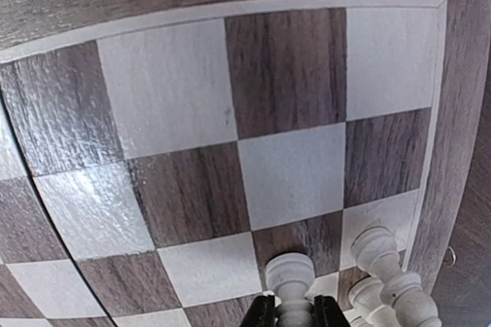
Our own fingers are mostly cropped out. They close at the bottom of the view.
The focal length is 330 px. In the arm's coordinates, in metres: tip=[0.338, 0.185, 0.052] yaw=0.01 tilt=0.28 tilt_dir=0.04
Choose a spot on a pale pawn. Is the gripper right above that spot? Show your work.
Pale pawn: at (373, 249)
Going straight down, the gripper lands at: (294, 312)
Offset right in the image: about 0.031 m
Offset up in the image: about 0.010 m
Image right, in the arm's axes = (cos(yaw), sin(yaw)) = (cos(0.01), sin(0.01)) = (1.000, 0.010)
Image up, in the arm's axes = (-sin(yaw), cos(yaw)) = (-0.010, 1.000)
Move = offset right * image right + offset up * image up = 0.031 * (1.000, 0.010) + 0.010 * (-0.010, 1.000) = (0.031, 0.010) m
Goal = tip + move = (0.338, 0.185) + (0.031, 0.010) = (0.369, 0.195) m
Length of the move = sqrt(0.031^2 + 0.010^2) = 0.033 m
Lined up (within 0.02 m)? 0.033 >= 0.02, so no
